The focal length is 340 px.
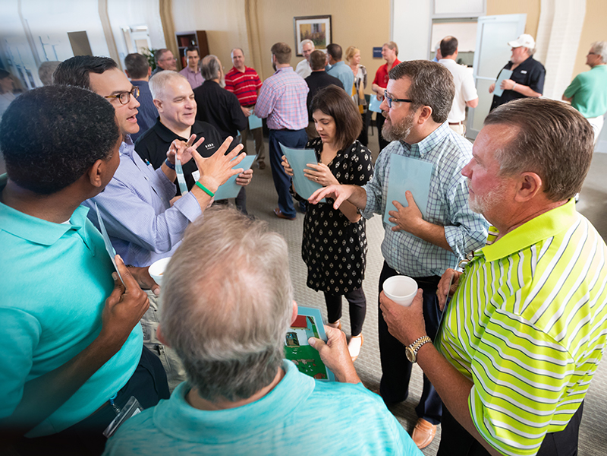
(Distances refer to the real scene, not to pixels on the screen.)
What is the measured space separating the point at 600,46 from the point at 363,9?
444 cm

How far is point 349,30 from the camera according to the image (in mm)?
7285

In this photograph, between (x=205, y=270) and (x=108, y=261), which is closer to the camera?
(x=205, y=270)

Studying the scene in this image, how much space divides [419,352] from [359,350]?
136 cm

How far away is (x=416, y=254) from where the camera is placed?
1.52m

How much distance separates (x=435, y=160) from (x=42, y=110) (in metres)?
1.32

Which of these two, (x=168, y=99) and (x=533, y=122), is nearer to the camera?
(x=533, y=122)

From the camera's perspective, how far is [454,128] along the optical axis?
4340mm

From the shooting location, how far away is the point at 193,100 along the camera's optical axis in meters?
2.15

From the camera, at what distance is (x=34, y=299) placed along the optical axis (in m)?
0.78

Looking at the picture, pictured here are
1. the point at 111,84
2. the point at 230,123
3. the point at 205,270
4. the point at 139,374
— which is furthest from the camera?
the point at 230,123

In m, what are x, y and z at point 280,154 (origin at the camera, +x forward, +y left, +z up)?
(4.33, 0.29, 0.93)

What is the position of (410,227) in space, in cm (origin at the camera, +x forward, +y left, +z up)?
(142, -44, 0)

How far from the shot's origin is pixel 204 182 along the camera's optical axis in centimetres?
150

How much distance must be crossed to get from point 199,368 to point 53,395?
557mm

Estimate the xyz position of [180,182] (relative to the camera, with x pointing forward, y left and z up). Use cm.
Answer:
(173, 62, 23)

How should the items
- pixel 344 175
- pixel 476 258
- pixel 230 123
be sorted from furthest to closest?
pixel 230 123 → pixel 344 175 → pixel 476 258

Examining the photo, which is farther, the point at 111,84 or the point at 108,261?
the point at 111,84

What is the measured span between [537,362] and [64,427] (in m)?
1.23

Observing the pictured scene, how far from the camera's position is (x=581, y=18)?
489 centimetres

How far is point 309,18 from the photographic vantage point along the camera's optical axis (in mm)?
7430

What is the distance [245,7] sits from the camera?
15.0ft

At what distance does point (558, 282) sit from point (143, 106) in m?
3.57
